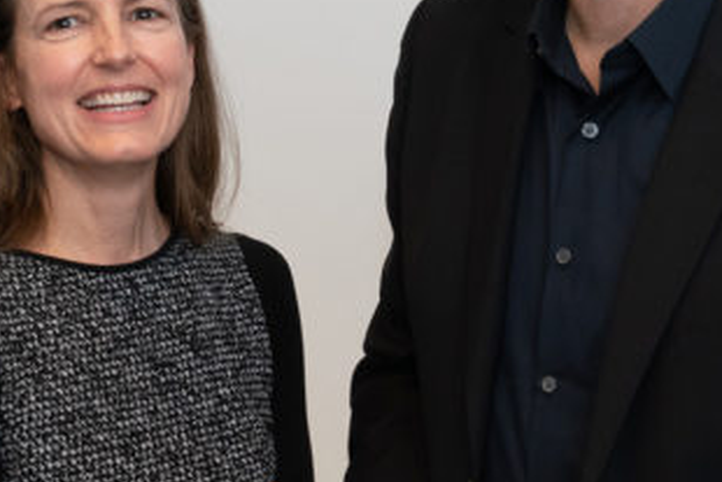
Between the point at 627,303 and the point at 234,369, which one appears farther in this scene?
the point at 234,369

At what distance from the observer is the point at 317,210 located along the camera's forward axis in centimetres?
296

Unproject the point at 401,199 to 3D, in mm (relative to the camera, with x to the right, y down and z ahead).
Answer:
(46, -47, 1823)

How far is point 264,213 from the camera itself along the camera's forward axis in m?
3.01

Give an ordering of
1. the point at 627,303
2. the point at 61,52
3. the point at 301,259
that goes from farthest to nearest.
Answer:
the point at 301,259 → the point at 61,52 → the point at 627,303

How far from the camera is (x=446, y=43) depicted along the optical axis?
1.82 m

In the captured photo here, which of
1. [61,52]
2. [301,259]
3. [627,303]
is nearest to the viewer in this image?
[627,303]

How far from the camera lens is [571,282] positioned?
1.58m

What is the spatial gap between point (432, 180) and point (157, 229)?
1.28 feet

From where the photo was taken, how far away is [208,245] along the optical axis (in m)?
1.99

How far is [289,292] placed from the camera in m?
2.04

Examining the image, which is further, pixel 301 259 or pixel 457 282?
pixel 301 259

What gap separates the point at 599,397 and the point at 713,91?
0.30 meters

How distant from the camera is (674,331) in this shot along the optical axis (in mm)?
1465

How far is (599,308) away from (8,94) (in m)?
0.75

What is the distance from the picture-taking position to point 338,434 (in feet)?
9.90

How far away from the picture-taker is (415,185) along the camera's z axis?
1.79 m

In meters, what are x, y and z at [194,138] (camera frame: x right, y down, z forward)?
(-0.21, -0.13, 2.01)

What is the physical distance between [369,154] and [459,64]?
1116 millimetres

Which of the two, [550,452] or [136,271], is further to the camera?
[136,271]

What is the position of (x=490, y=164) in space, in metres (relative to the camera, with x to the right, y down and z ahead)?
(0.13, -0.08, 1.69)

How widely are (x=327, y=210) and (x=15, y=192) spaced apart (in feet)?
3.70

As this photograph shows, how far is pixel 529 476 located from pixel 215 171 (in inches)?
25.5
